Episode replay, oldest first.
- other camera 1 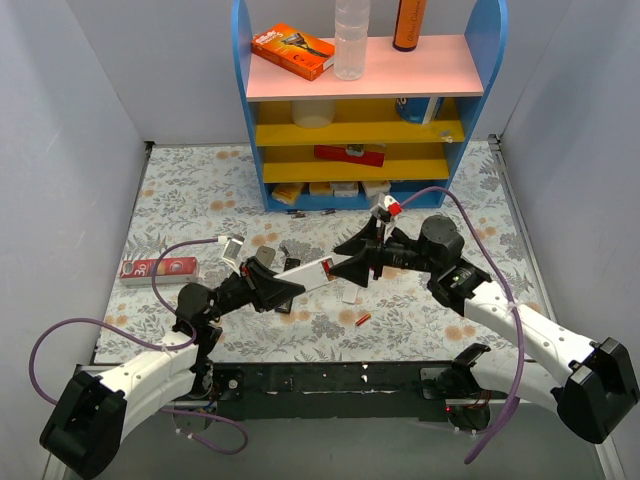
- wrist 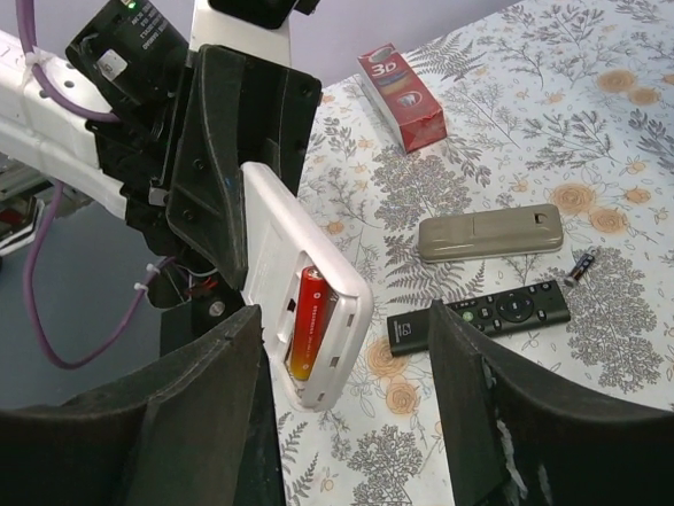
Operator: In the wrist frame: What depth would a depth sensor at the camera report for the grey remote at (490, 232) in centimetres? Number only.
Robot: 42
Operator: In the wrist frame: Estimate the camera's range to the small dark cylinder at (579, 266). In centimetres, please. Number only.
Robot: 38
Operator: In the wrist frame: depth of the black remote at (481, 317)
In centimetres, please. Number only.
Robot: 38
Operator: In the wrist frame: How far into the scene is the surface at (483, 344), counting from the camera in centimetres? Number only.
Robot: 11
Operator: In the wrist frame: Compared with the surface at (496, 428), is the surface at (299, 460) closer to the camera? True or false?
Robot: False.
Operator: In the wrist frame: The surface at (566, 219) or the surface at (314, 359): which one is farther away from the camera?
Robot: surface at (566, 219)
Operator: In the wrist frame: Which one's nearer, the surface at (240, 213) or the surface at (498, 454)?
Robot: surface at (498, 454)
